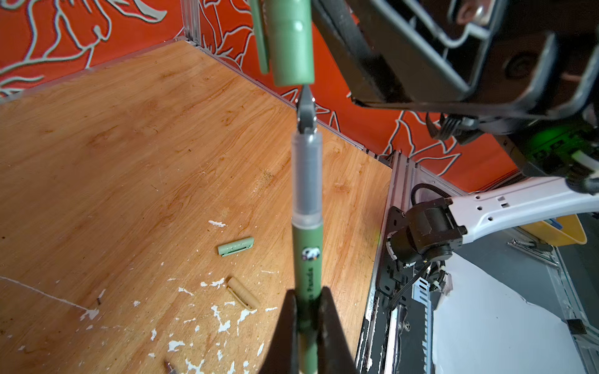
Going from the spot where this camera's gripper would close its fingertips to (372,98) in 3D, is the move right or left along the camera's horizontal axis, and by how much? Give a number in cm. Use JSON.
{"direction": "right", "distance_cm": 3.4}

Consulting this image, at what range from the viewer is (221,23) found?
62.4 centimetres

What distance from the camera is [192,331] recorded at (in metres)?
0.280

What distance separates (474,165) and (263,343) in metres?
0.670

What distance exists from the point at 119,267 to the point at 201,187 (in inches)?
6.13

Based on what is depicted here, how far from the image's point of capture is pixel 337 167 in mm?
533

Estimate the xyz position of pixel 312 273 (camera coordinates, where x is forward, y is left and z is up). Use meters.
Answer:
(0.083, -0.003, -0.035)

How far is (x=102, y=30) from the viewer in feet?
1.520

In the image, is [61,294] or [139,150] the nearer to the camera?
[61,294]

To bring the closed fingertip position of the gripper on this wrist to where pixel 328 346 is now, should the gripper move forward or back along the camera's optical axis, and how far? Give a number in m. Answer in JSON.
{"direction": "back", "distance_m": 0.029}

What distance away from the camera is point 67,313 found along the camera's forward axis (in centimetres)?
25.3

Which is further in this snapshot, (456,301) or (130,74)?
(130,74)

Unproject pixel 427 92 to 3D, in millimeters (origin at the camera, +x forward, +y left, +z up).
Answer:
(81, -47, 31)

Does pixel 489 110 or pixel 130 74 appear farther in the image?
pixel 130 74

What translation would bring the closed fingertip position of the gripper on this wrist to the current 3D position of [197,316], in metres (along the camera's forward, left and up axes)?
(0.196, 0.147, -0.126)

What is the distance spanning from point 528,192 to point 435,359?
293 mm

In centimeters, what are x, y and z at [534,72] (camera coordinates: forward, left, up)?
(6.5, -7.1, 3.1)

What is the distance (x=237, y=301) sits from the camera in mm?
314

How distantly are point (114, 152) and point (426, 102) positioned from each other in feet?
1.591

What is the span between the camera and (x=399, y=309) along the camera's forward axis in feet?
1.267

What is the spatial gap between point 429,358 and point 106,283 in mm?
504

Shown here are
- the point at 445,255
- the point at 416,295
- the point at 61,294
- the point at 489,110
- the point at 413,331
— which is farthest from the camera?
the point at 416,295

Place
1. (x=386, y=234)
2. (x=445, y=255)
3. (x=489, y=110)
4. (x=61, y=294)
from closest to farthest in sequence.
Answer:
(x=489, y=110) → (x=61, y=294) → (x=445, y=255) → (x=386, y=234)

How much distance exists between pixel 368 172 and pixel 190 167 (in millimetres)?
419

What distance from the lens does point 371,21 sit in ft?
0.216

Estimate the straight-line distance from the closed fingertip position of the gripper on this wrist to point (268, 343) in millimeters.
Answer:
269

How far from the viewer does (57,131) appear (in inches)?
14.26
